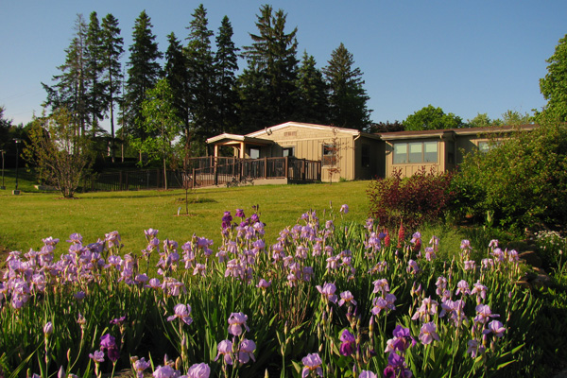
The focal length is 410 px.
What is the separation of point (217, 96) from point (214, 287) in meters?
41.0

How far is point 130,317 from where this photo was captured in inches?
107

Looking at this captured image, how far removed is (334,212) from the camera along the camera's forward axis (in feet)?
32.0

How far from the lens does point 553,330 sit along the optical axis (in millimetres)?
3764

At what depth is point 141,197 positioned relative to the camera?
56.0ft

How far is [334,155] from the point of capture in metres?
22.2

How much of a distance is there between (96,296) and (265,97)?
3984cm

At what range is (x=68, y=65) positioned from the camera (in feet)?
139

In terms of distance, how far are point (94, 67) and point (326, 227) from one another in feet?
149

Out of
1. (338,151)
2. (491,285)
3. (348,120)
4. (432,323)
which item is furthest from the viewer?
(348,120)

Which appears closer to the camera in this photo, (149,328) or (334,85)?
(149,328)

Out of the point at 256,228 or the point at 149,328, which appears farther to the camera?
the point at 256,228

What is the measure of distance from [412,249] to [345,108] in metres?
44.5

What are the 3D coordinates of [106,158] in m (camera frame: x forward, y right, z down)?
(42.97, -18.42, -3.19)

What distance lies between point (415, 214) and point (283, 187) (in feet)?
31.8

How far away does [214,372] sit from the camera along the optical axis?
6.77ft

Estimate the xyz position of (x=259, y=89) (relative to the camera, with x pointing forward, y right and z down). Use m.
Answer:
(41.12, -2.40, -9.92)

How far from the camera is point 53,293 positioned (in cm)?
289

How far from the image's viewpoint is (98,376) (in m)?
1.68

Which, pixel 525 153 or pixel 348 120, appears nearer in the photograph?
pixel 525 153

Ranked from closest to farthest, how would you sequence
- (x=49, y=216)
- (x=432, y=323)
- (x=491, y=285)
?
(x=432, y=323) < (x=491, y=285) < (x=49, y=216)

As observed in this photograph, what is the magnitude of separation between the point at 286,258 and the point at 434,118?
204 feet

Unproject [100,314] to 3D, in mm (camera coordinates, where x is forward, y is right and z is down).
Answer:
(2594, -1147, 786)
